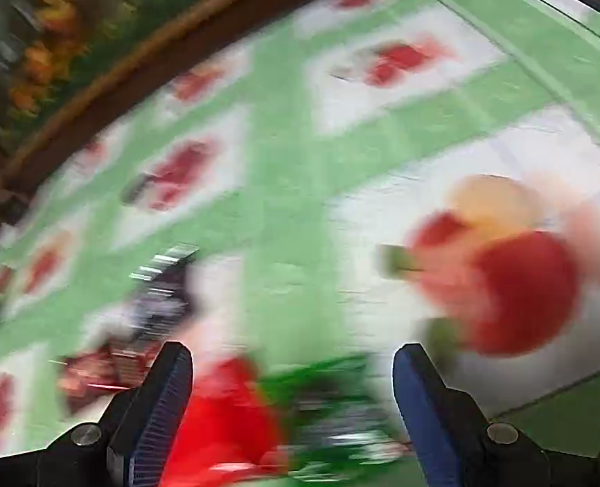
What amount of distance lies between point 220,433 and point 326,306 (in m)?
0.072

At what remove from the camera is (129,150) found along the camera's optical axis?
0.470 meters

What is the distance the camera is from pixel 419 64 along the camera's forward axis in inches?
10.76

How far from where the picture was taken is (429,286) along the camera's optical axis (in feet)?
0.552

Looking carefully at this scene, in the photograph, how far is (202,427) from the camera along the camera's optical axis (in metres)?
0.164

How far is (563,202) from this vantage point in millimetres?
156

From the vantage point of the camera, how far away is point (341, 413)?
0.143m

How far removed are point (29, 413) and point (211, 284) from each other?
0.188 metres

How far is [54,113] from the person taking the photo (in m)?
1.179

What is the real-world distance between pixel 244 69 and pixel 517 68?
0.299m

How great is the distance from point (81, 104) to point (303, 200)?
1185 millimetres

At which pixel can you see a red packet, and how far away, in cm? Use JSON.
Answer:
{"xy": [218, 431], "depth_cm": 16.0}

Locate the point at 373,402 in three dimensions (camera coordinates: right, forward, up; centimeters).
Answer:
(2.7, 14.6, -5.8)

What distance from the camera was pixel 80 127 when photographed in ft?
3.905

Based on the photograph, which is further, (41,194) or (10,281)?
(41,194)

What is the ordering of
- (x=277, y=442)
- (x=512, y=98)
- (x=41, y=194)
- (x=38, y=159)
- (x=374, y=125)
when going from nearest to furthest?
1. (x=277, y=442)
2. (x=512, y=98)
3. (x=374, y=125)
4. (x=41, y=194)
5. (x=38, y=159)

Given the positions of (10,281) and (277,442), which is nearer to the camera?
(277,442)

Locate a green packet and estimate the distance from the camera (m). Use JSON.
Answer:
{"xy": [328, 426], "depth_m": 0.141}

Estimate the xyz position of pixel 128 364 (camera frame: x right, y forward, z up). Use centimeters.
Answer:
(-9.5, 21.8, -6.8)
